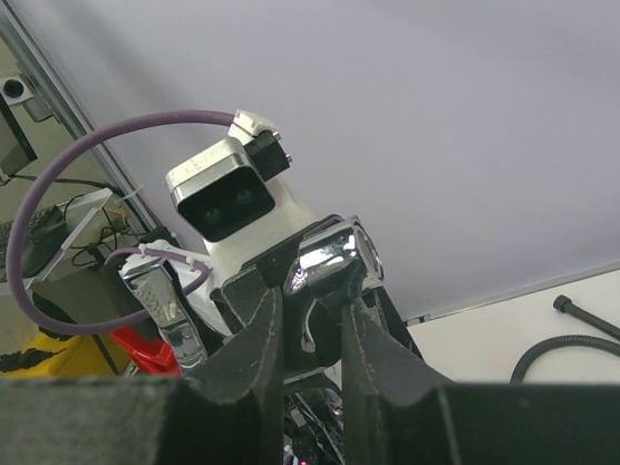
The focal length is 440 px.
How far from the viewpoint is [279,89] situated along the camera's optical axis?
2.045 ft

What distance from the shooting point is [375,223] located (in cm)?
71.3

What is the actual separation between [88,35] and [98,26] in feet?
0.069

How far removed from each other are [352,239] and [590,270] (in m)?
0.715

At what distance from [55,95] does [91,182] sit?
13.8 cm

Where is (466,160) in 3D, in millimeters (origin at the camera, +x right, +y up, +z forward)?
(234, 108, 646)

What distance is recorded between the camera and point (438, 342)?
2.167 ft

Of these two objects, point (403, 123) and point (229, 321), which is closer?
point (229, 321)

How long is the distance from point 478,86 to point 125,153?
0.538m

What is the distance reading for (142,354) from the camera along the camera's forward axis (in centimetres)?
77.1

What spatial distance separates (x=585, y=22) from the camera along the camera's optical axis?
544 millimetres

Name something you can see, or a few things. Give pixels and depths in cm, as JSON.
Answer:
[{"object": "chrome faucet", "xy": [337, 260], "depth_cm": 12.6}]

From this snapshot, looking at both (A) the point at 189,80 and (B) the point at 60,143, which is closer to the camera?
(A) the point at 189,80

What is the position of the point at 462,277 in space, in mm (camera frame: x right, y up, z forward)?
(265, -78, 748)

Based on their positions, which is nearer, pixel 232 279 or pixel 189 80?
pixel 232 279

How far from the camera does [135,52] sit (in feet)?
2.032

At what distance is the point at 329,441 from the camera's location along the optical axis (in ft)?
1.480

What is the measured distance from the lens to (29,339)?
2.530 m
